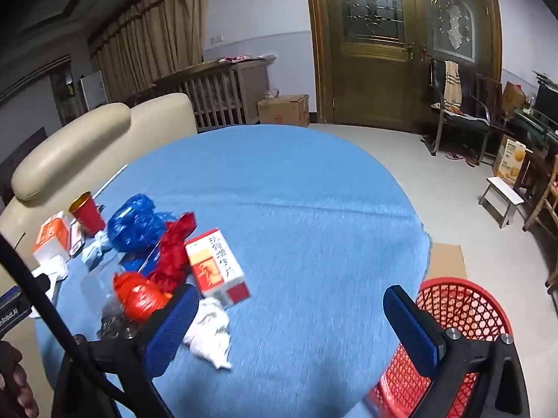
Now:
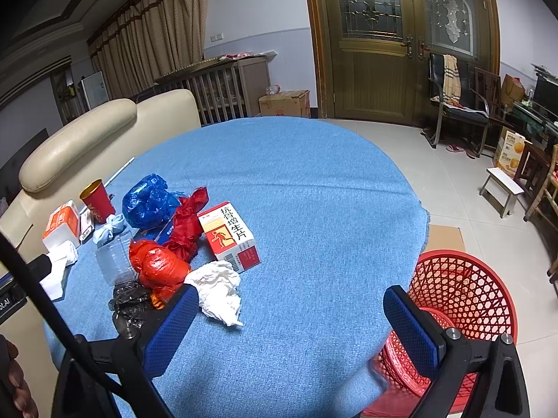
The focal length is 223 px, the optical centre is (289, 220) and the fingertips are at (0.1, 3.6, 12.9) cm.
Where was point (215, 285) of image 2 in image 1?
[203, 324]
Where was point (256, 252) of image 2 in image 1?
[246, 287]
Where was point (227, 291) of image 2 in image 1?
[216, 330]
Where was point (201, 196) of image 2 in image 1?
[188, 222]
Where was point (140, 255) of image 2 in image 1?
[125, 291]
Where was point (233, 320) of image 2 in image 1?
[222, 361]
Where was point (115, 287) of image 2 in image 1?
[102, 318]
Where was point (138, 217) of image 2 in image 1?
[123, 243]
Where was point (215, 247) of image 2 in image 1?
[202, 282]
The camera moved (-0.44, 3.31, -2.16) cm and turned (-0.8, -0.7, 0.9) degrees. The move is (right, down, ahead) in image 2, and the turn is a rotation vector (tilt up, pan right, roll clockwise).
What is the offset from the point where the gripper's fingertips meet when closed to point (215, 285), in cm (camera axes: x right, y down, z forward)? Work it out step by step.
Same point in image 1: (203, 324)
Lens distortion: too large to triangulate
Estimated depth: about 20.3 cm
Right of the camera: about -7.2 cm
Down from the camera: about 6.3 cm
Offset = (right, down, depth) - fingertips = (-7.2, 6.3, 20.3) - (0.1, 3.6, 12.9) = (-7.3, 2.7, 7.4) cm
Is that point where the fingertips would close? no
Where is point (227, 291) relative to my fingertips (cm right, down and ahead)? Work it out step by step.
Same point in image 1: (216, 330)
Lens distortion: too large to triangulate
Estimated depth: about 21.2 cm
Right of the camera: about -6.2 cm
Down from the camera: about 7.2 cm
Offset = (right, down, depth) - fingertips = (-6.2, 7.2, 21.2) - (0.1, 3.6, 12.9) = (-6.3, 3.6, 8.3) cm
Is that point where the fingertips would close? no
